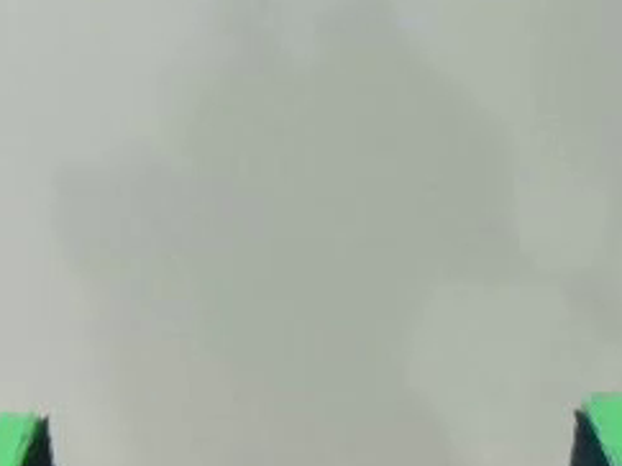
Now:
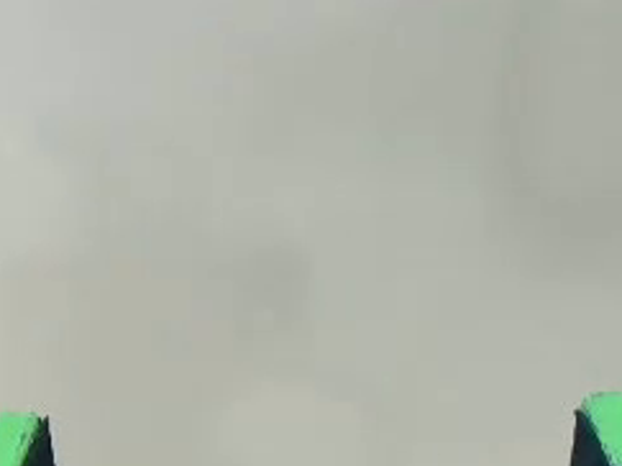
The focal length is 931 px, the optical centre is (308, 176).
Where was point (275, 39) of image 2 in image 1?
[353, 87]
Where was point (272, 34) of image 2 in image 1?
[350, 77]
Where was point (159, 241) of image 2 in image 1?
[118, 389]
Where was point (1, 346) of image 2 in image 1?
out of view
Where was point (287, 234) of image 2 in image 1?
[315, 423]
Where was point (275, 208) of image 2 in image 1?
[303, 378]
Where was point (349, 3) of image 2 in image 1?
[486, 46]
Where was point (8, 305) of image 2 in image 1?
out of view
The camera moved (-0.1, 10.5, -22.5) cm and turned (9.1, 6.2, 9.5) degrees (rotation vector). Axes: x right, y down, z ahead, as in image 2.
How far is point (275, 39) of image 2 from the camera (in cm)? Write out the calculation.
In image 1: (353, 87)
Lens distortion: small
Corrected for the turn = (353, 87) rotated by (-9.1, -6.2, -9.5) degrees = (249, 237)
Parallax in y = 237 - 39 = 198 px
Pixels from centre = 237 - 176 = 61 px
Depth = (focal length * move down - pixels from centre * move ahead) / parallax = (931 * 10.5 - 61 * (-22.5)) / 198 = (9775.5 - (-1372.5)) / 198 = 11148 / 198 = 56.3 cm
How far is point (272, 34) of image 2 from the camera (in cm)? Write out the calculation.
In image 1: (350, 77)
Lens distortion: small
Corrected for the turn = (350, 77) rotated by (-9.1, -6.2, -9.5) degrees = (245, 228)
Parallax in y = 228 - 34 = 194 px
Pixels from centre = 228 - 176 = 52 px
Depth = (focal length * move down - pixels from centre * move ahead) / parallax = (931 * 10.5 - 52 * (-22.5)) / 194 = (9775.5 - (-1170)) / 194 = 10945.5 / 194 = 56.4 cm
